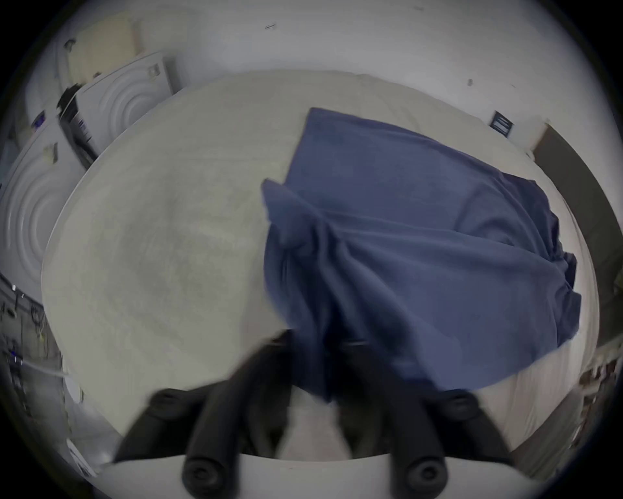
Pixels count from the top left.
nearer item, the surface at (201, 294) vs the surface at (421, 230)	surface at (201, 294)
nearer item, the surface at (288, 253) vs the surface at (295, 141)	surface at (288, 253)
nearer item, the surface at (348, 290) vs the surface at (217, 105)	surface at (348, 290)
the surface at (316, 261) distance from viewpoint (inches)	6.2
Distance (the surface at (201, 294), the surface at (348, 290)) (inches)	4.6
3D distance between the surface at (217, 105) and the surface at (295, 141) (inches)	11.8
